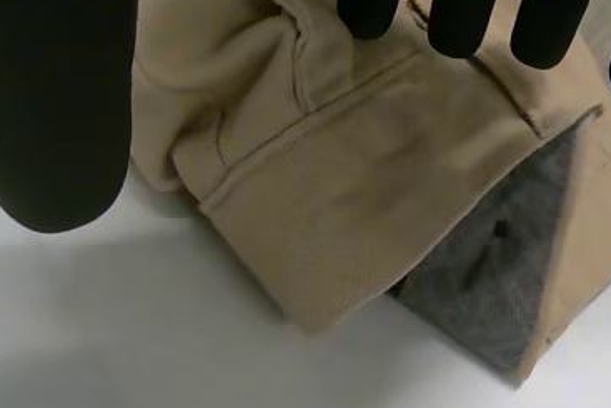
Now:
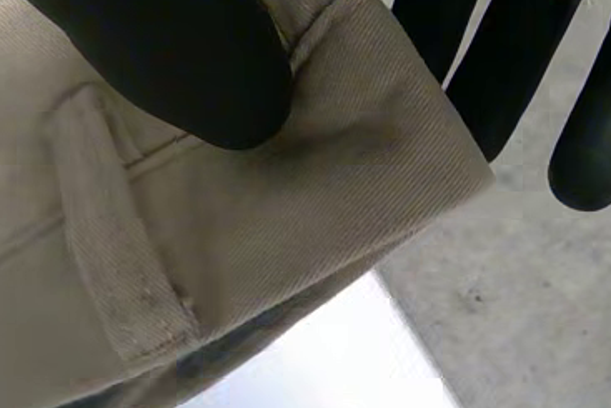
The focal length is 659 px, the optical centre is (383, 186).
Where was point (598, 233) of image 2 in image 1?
out of view
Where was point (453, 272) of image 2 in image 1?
out of view
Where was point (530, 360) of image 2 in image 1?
out of view
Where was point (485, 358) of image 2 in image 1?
out of view
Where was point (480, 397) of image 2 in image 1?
out of view
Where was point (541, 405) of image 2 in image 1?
out of view
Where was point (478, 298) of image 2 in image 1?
out of view
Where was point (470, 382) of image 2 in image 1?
out of view
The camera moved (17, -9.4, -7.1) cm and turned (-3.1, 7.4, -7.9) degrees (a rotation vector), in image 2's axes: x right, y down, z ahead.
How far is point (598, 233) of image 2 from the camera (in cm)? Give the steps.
In image 1: out of view, so can't triangulate
Depth ≈ 58.6 cm
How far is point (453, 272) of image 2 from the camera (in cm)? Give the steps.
In image 1: out of view, so can't triangulate
Depth ≈ 65.5 cm
